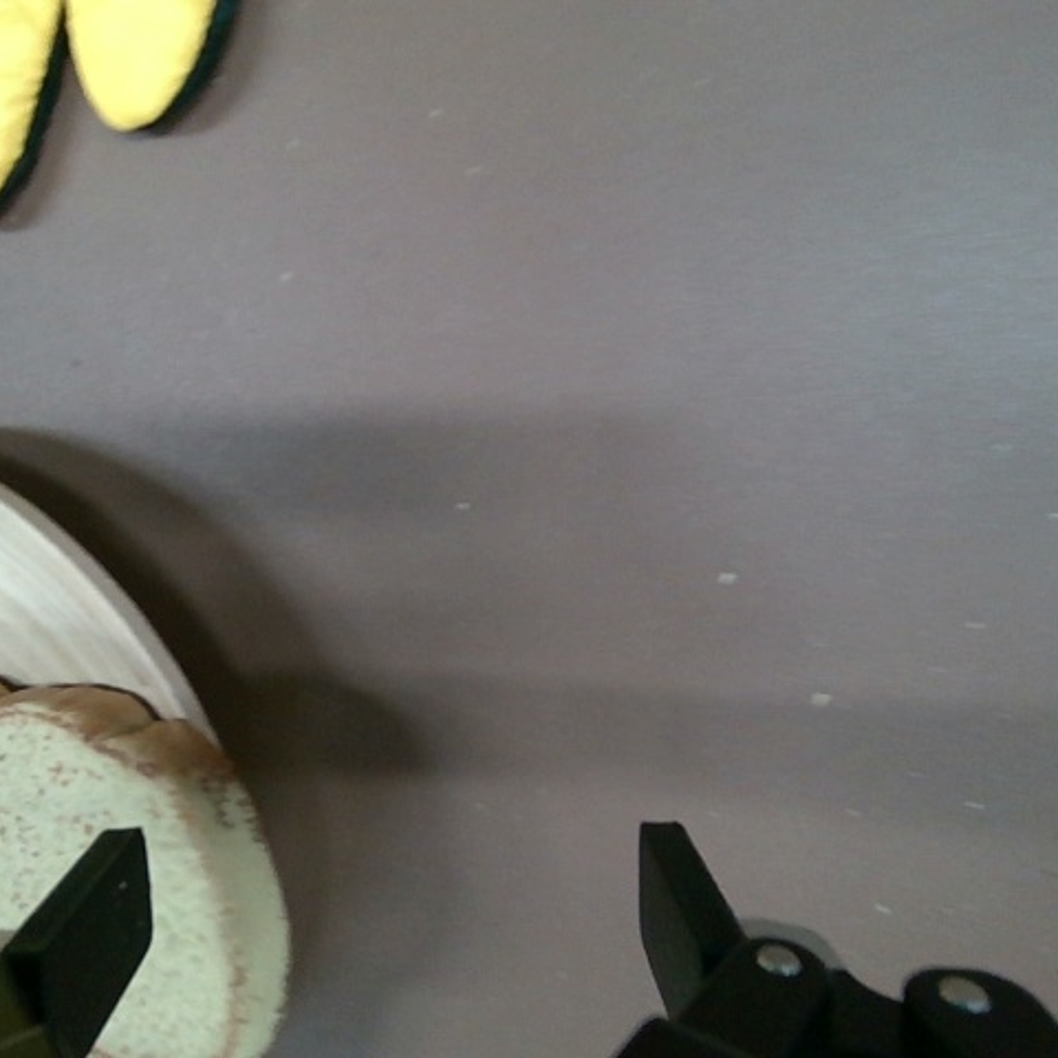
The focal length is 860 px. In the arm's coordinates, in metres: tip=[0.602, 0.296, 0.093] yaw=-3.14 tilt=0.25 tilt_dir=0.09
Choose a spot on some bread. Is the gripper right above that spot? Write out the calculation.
Bread: pixel (16, 776)
Where the gripper would land: (489, 690)
Offset right in the picture ≈ -0.128 m
Offset up in the picture ≈ -0.019 m
Picture right, in the arm's axes = (cos(yaw), sin(yaw)) = (cos(-3.14), sin(-3.14)) = (-1.000, -0.002)
Picture up, in the arm's axes = (-sin(yaw), cos(yaw)) = (0.002, -1.000)
Move = offset right × picture right + offset up × picture up = -0.128 × (-1.000, -0.002) + (-0.019) × (0.002, -1.000) = (0.128, 0.019) m
New position = tip + move = (0.602, 0.296) + (0.128, 0.019) = (0.730, 0.315) m
Length of the move = √(0.128² + 0.019²) = 0.129 m
Lined up (within 0.02 m)? 0.129 ≥ 0.02, so no
